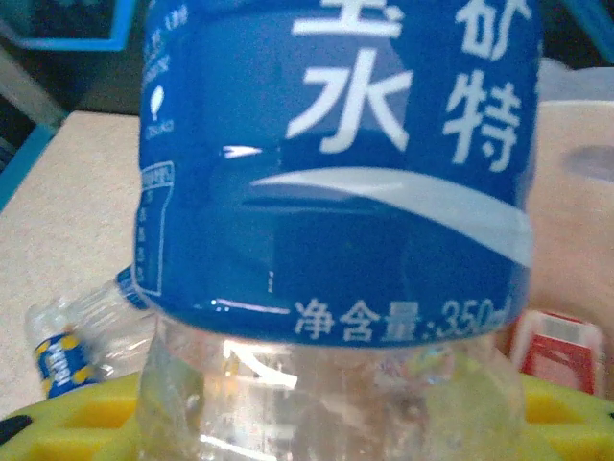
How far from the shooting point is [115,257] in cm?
56.4

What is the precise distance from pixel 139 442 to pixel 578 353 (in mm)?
332

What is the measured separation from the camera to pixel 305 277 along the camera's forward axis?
56 millimetres

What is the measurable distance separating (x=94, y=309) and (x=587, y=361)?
51.1cm

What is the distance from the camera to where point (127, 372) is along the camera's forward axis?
0.44 metres

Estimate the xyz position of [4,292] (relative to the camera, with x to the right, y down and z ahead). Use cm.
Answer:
(-47.0, 9.0, 57.4)

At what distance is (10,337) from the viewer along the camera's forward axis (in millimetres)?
535

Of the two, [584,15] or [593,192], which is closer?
[593,192]

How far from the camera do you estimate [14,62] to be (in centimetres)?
67.0

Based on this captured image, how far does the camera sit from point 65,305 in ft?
1.65

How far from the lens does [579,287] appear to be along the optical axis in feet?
0.97

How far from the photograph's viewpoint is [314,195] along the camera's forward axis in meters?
0.06

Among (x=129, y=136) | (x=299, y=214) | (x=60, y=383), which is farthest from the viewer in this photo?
(x=129, y=136)

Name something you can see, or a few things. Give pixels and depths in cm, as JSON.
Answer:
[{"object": "blue-label bottle", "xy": [336, 144], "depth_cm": 5.7}, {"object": "red label", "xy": [561, 351], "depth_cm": 28.9}]

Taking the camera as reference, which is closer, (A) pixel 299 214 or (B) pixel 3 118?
(A) pixel 299 214

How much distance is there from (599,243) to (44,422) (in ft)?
1.05

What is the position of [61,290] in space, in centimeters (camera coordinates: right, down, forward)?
(-36.8, 8.4, 55.6)

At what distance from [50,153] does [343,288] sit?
829 mm
